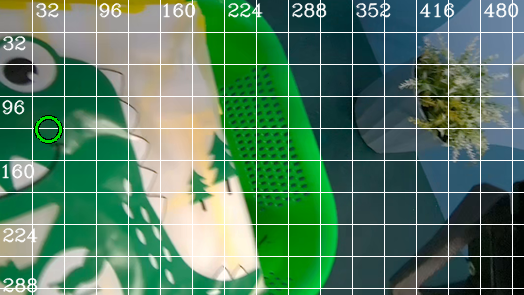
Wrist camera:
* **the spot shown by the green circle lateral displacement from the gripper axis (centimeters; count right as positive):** -14.0
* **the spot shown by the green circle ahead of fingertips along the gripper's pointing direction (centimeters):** 8.9
